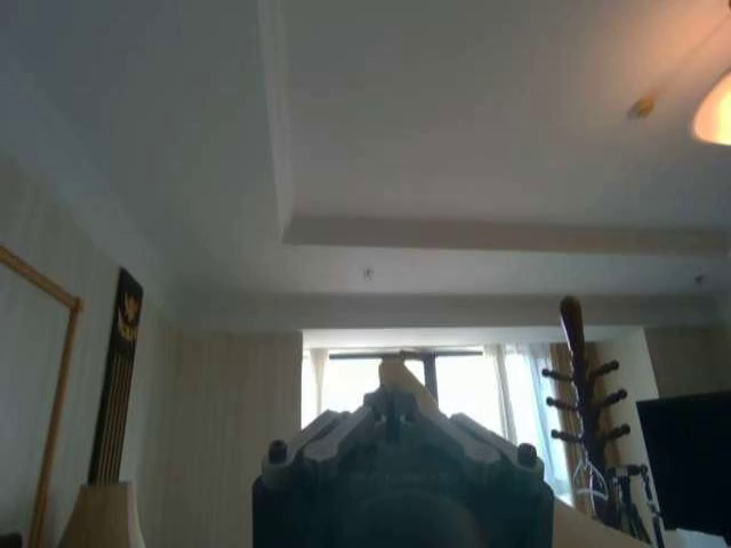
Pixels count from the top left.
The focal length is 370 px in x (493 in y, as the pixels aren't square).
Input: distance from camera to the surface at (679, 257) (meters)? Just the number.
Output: 3.289
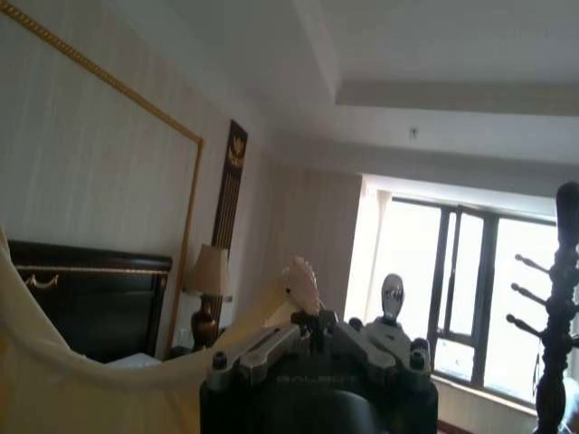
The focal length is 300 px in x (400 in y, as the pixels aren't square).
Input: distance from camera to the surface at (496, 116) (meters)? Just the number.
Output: 2.334
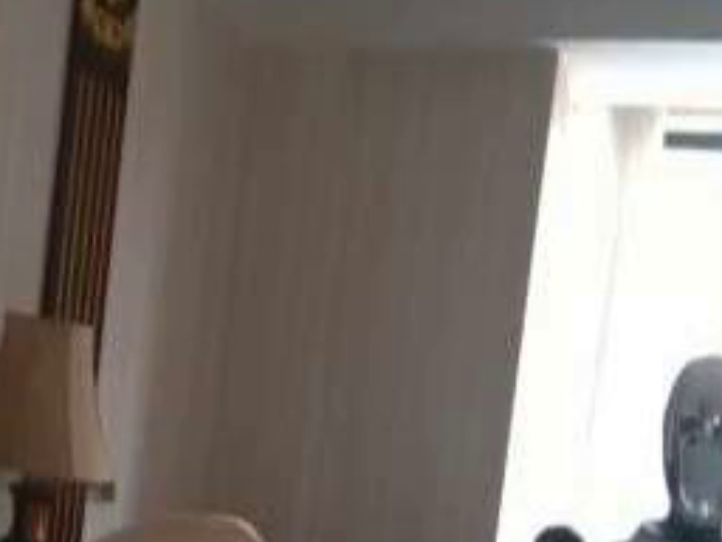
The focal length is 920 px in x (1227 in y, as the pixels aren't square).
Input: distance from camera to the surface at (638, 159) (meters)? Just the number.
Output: 4.344
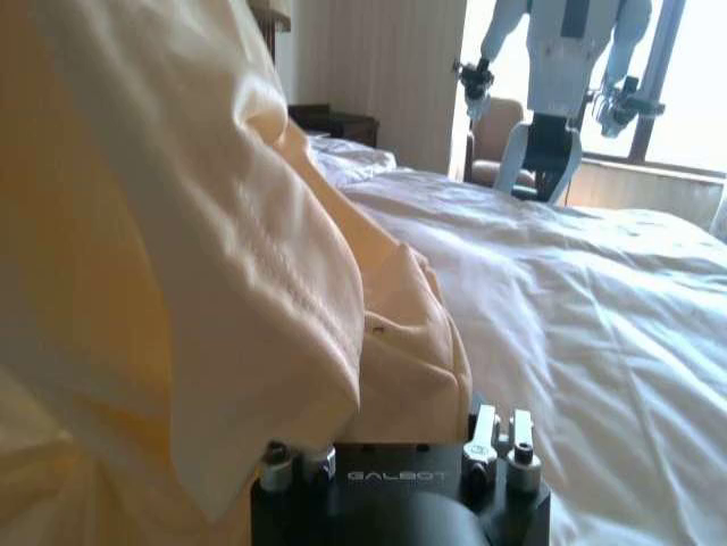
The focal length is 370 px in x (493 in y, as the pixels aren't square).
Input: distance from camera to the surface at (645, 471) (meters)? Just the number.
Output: 0.320
